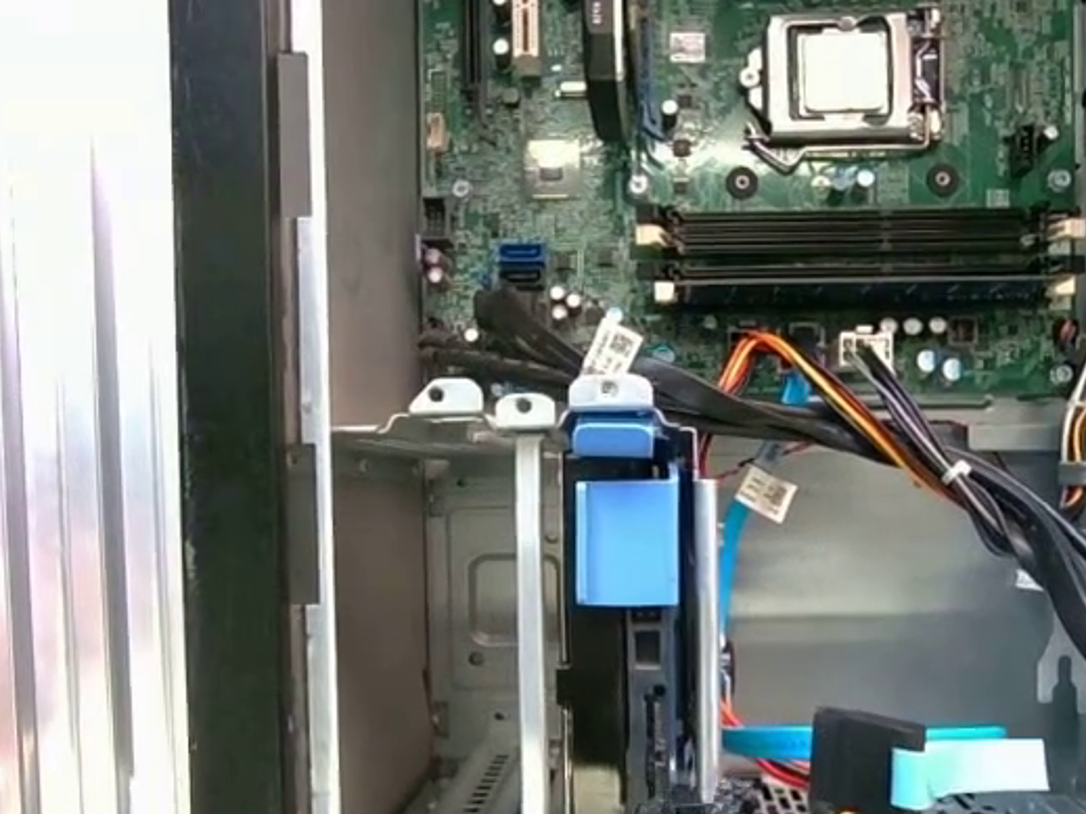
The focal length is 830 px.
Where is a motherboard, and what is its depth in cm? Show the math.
Pixel: (838, 176)
Endpoints: (423, 199), (1074, 199)
Size in the image = 1074 − 423 = 651 px
True size ≈ 24.2 cm
Distance from the camera = focal length × true size ÷ size in the image = 830 × 24.2 ÷ 651 = 30.9 cm
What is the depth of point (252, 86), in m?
0.154
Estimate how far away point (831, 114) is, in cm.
30.6
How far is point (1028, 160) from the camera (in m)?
0.300
